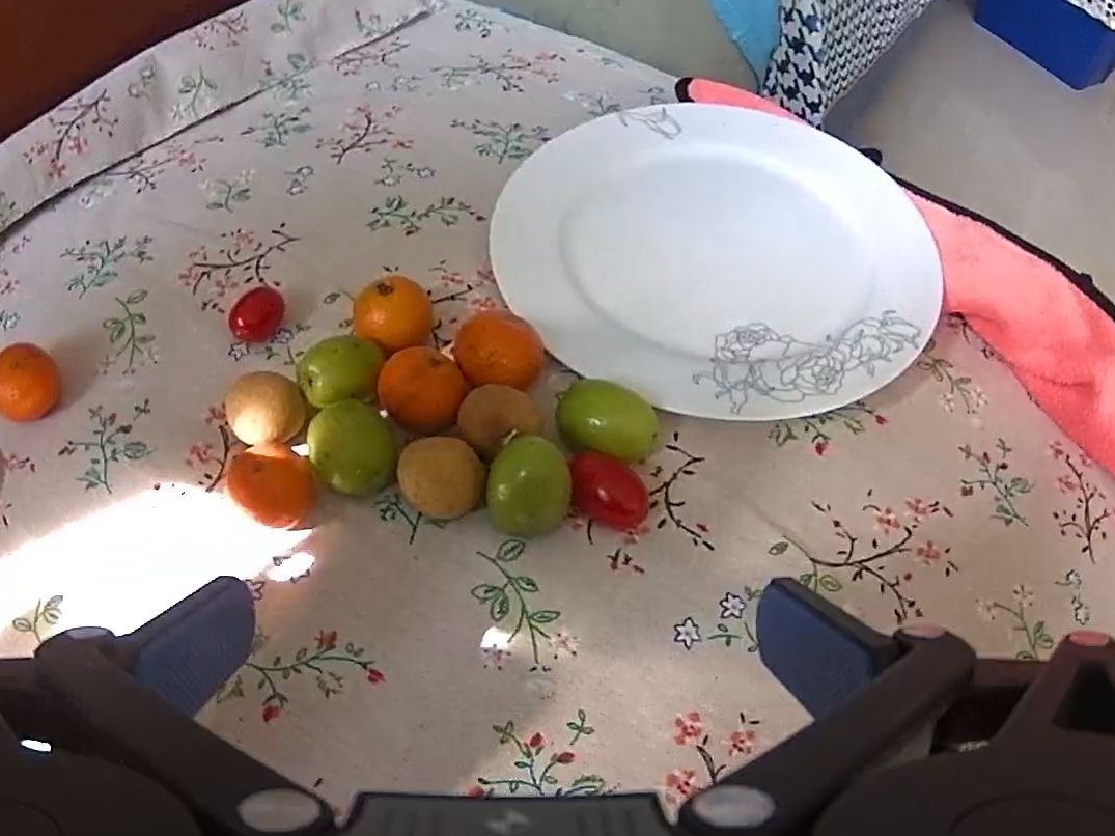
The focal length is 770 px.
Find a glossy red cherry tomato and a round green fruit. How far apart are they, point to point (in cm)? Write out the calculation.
Glossy red cherry tomato: pixel (610, 493), depth ~ 25.4 cm
Round green fruit: pixel (529, 483), depth ~ 24.2 cm
Offset across the image ~ 2.8 cm
Depth offset = 25.4 - 24.2 = 1.2 cm
Distance = sqrt(offset across the image**2 + depth offset**2) = sqrt(2.8**2 + 1.2**2) = 3.0 cm
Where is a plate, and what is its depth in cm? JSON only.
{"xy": [725, 263], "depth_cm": 33.6}
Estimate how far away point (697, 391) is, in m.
0.28
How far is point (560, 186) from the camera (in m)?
0.36
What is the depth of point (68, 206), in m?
0.38
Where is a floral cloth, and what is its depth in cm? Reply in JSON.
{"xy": [334, 133], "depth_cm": 40.8}
